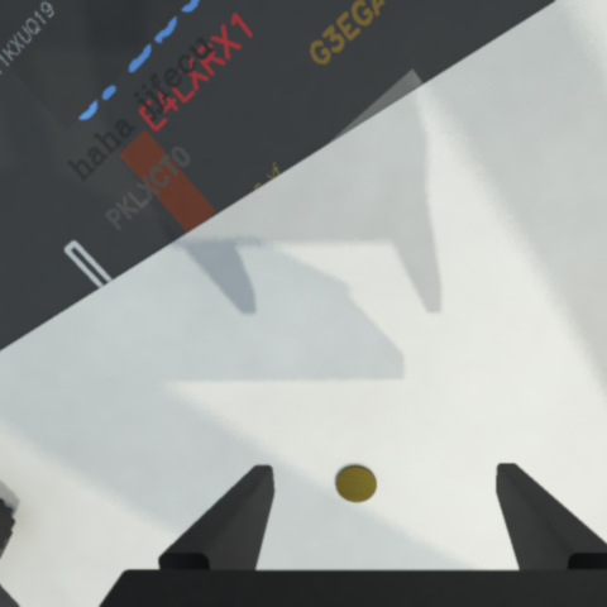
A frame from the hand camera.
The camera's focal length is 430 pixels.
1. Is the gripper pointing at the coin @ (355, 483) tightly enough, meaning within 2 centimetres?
No
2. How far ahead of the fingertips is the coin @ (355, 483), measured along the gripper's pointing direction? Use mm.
67
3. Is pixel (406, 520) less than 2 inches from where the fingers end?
No
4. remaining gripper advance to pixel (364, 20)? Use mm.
63
